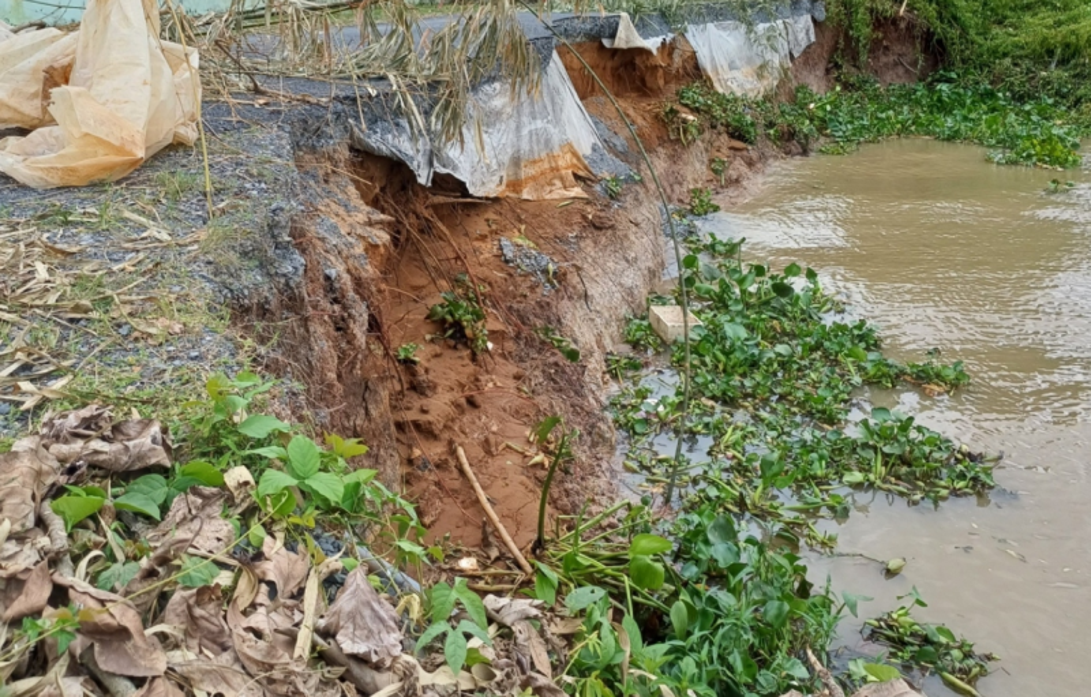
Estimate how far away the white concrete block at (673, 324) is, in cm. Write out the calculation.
Edge pixels: (649, 322), (701, 322)
Physical span ≈ 36.0 cm
Span in pixels = 701 − 649 = 52 px
Focal length ≈ 820 px
Depth = focal length × physical span ÷ span in pixels = 820 × 36.0 ÷ 52 = 567.7 cm
